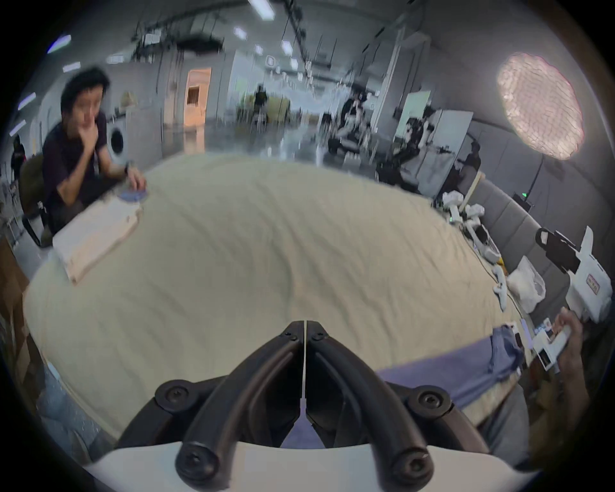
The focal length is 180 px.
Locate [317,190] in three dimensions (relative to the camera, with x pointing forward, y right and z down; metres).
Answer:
(0.665, 0.036, -0.213)

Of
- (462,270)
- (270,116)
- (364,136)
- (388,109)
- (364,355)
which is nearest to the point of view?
(364,355)

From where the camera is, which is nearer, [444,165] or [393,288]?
[393,288]

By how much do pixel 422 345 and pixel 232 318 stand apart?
0.340 m

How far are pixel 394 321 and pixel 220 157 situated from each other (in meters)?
0.988

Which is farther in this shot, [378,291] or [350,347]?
[378,291]

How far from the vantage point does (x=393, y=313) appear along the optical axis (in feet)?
1.024

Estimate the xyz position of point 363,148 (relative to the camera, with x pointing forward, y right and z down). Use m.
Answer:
(3.716, 1.282, -2.287)

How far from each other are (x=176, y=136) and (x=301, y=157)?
3465 millimetres

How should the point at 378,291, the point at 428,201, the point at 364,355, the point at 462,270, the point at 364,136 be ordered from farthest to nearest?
the point at 364,136, the point at 428,201, the point at 462,270, the point at 378,291, the point at 364,355

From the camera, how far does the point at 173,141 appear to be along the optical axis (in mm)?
2939

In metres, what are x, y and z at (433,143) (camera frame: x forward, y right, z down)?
(2.463, 2.322, -1.912)

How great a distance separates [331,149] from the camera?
3.580 m

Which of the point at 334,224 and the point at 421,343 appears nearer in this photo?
the point at 421,343

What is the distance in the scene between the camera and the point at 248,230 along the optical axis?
40.2 centimetres

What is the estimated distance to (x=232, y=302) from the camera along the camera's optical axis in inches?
10.45

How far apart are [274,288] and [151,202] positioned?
1.562 ft

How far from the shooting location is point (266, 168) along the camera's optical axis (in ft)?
2.430

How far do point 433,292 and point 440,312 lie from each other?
0.058 metres

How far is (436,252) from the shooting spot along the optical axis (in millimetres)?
533

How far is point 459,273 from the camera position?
1.570ft

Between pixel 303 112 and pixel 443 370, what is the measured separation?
6726 mm

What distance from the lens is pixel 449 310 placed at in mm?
345
